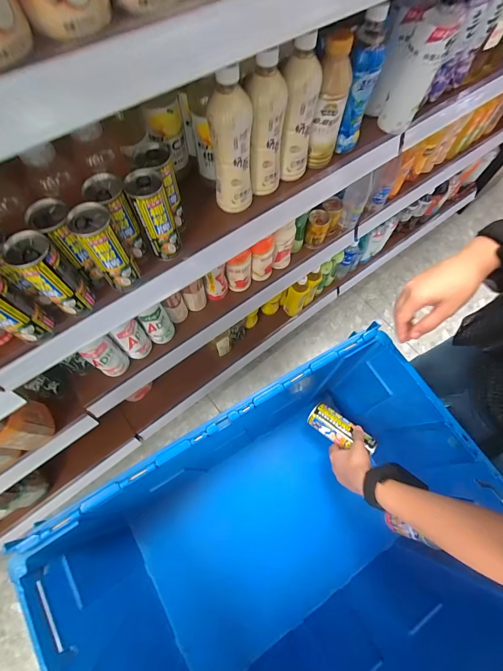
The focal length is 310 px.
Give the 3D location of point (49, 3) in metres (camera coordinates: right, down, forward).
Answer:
(-0.147, -0.241, 0.223)

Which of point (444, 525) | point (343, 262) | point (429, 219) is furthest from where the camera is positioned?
point (429, 219)

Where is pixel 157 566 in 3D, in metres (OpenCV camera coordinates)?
(-0.181, 0.446, 0.593)

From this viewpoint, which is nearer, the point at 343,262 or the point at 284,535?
the point at 284,535

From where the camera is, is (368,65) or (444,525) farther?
(368,65)

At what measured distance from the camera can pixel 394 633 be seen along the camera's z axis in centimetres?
45.3

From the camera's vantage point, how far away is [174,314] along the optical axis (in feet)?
2.457

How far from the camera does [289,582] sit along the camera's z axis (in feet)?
1.971

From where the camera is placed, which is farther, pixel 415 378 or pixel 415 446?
pixel 415 446

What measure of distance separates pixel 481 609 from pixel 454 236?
148.5cm

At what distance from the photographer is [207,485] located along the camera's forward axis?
0.663m

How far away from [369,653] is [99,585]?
0.404m

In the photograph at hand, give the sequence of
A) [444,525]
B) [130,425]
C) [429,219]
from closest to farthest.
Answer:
[444,525]
[130,425]
[429,219]

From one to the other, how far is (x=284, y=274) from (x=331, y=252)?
175 mm

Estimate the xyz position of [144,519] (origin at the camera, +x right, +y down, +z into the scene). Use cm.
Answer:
(-21.4, 36.7, 61.3)

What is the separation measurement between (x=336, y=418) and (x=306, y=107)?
1.782 feet

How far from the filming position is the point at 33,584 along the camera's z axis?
1.201 feet

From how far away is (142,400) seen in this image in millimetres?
1002

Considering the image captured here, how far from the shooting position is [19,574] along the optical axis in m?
0.354

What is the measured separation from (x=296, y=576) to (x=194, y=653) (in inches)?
8.47

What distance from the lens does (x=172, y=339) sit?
0.783 m

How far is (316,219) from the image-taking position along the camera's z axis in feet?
2.718

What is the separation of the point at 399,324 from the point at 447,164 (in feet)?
2.972
